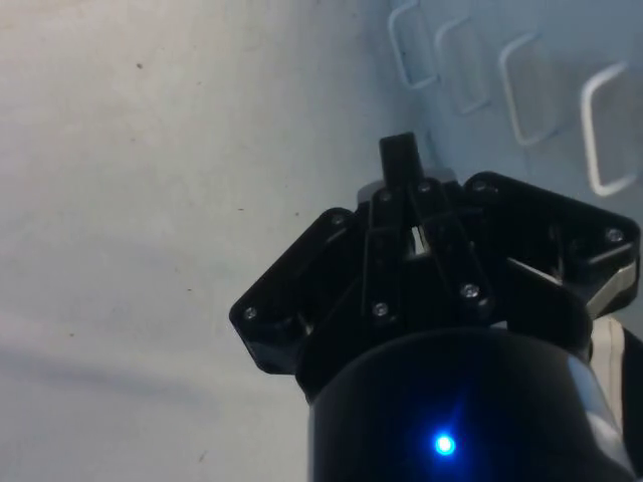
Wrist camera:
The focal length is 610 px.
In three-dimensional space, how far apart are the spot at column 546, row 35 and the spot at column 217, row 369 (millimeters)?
approx 468 millimeters

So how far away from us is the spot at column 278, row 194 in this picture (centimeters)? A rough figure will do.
The camera is 58 centimeters from the spot at column 278, row 194.

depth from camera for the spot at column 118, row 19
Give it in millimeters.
I'd say 472 millimeters.

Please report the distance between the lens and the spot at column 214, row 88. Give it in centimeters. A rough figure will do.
Roughly 52 centimeters.

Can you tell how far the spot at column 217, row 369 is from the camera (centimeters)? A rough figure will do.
66 centimeters.

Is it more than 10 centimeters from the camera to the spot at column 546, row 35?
Yes

